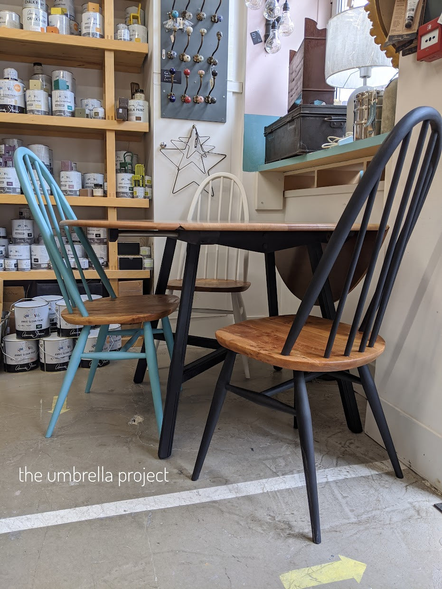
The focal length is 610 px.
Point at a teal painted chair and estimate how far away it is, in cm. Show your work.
Position in the image: (92, 307)
Edges: (19, 150), (160, 430)
Size in pixels = √((160 − 19)² + (430 − 150)²) = 313 px
Real size ≈ 109.2 cm
Depth = focal length × real size / size in pixels = 610 × 109.2 / 313 = 212.8 cm
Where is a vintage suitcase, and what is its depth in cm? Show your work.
Position in the image: (303, 131)
Edges: (266, 148), (346, 111)
Size in pixels = √((346 − 266)² + (148 − 111)²) = 88 px
Real size ≈ 38.5 cm
Depth = focal length × real size / size in pixels = 610 × 38.5 / 88 = 266.9 cm
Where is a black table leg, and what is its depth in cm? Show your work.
Position in the image: (179, 351)
Edges: (163, 457), (193, 245)
Size in pixels = √((193 − 163)² + (457 − 245)²) = 214 px
Real size ≈ 68.2 cm
Depth = focal length × real size / size in pixels = 610 × 68.2 / 214 = 194.4 cm
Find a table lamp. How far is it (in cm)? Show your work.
Position in the image: (354, 57)
Edges: (348, 10), (352, 130)
Size in pixels = √((352 − 348)² + (130 − 10)²) = 120 px
Real size ≈ 50.3 cm
Depth = focal length × real size / size in pixels = 610 × 50.3 / 120 = 255.7 cm
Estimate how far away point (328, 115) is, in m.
2.672
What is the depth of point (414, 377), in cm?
195.1
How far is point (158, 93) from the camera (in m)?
2.992
